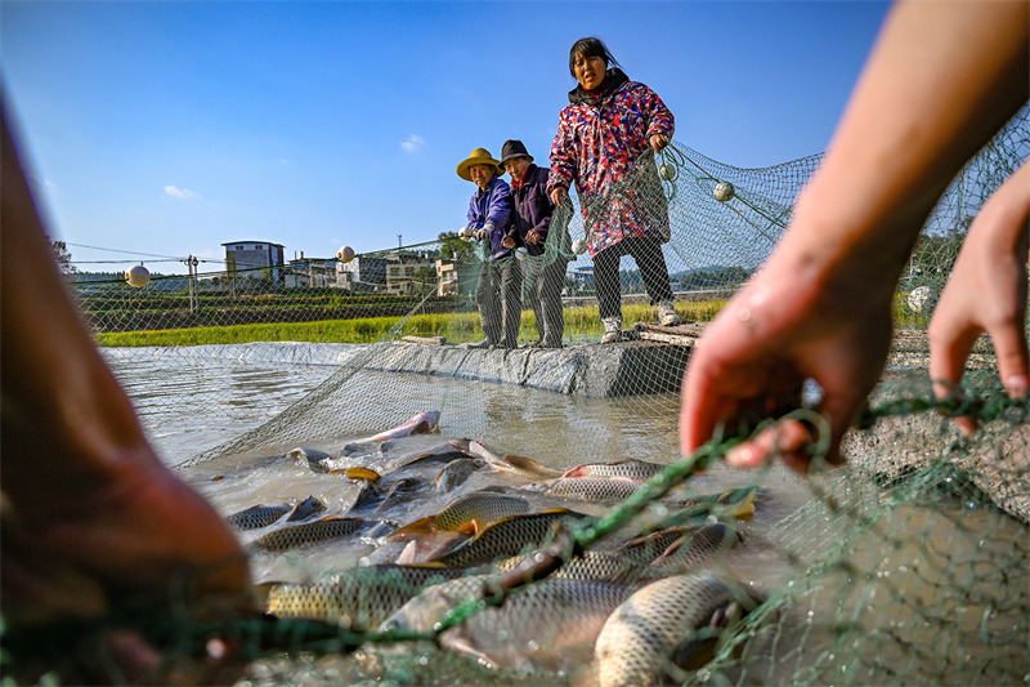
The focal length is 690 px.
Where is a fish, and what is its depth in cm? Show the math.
Location: (516, 621)
Edge pixels: (385, 621), (604, 621)
Apparent size = 604 - 385 = 219 px
Real size ~ 35.2 cm
Distance = focal length * real size / apparent size = 690 * 35.2 / 219 = 110.9 cm
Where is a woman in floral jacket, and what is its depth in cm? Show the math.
Location: (614, 177)
Edge pixels: (594, 38), (619, 339)
Apparent size = sqrt((619 - 594)**2 + (339 - 38)**2) = 302 px
Real size ~ 143.0 cm
Distance = focal length * real size / apparent size = 690 * 143.0 / 302 = 326.7 cm
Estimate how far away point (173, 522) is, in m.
0.700
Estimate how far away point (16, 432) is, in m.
0.664
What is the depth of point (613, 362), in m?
3.225
